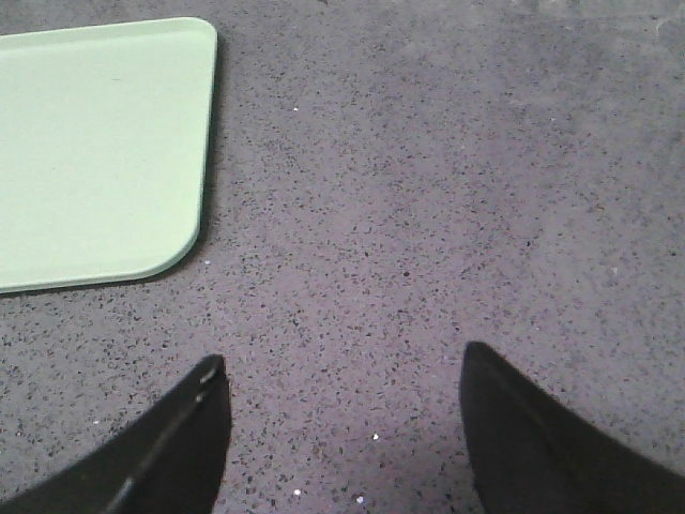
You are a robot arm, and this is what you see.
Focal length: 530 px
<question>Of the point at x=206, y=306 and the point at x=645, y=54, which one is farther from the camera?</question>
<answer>point at x=645, y=54</answer>
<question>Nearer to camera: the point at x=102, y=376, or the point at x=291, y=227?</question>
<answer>point at x=102, y=376</answer>
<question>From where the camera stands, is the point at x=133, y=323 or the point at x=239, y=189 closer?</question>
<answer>point at x=133, y=323</answer>
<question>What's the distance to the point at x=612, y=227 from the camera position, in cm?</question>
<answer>30.9</answer>
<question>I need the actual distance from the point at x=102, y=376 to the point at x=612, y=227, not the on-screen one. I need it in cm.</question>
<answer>29.5</answer>
